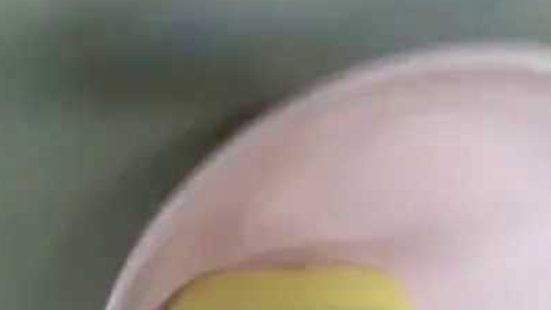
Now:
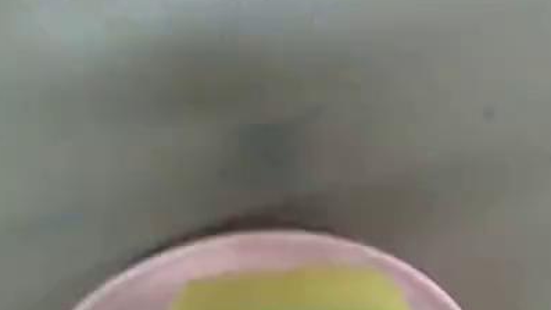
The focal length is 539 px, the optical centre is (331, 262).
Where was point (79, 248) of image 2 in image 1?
[187, 92]
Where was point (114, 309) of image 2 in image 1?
[245, 180]
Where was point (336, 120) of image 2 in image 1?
out of view
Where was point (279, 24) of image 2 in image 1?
out of view
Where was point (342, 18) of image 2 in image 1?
out of view
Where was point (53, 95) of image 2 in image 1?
out of view
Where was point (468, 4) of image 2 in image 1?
out of view
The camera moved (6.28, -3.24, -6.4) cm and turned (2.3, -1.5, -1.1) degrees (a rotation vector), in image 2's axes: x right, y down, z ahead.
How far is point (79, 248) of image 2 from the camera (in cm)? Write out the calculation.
In image 1: (187, 92)
Lens distortion: small
Without the rotation = (187, 92) rotated by (-2.3, 1.5, 1.1) degrees = (207, 114)
Parallax in y = 114 - 248 = -134 px
Pixels from centre = 114 - 262 = -148 px
Depth = (focal length × move down - pixels from centre × move ahead) / parallax = (539 × (-3.24) - (-148) × (-6.4)) / (-134) = (-1746.36 - 947.2) / (-134) = -2693.56 / (-134) = 20.1 cm
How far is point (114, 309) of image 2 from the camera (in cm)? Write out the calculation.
In image 1: (245, 180)
Lens distortion: small
Without the rotation = (245, 180) rotated by (-2.3, 1.5, 1.1) degrees = (261, 201)
Parallax in x = 261 - 114 = 147 px
Pixels from centre = 261 - 331 = -70 px
Depth = (focal length × move right - pixels from centre × move ahead) / parallax = (539 × 6.28 - (-70) × (-6.4)) / 147 = (3384.92 - 448) / 147 = 2936.92 / 147 = 20.0 cm
